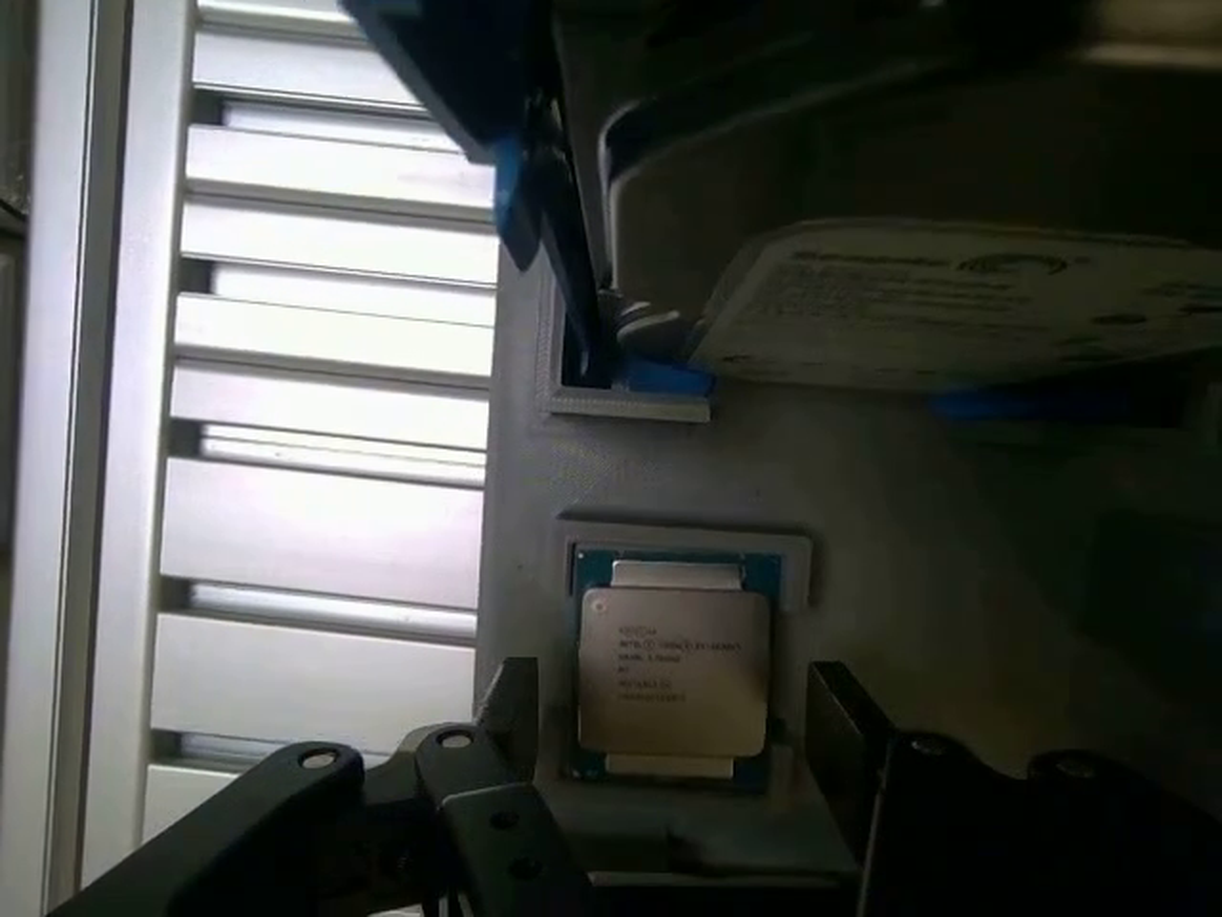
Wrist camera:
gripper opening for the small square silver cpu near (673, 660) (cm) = 4.2
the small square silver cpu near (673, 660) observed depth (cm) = 16.5
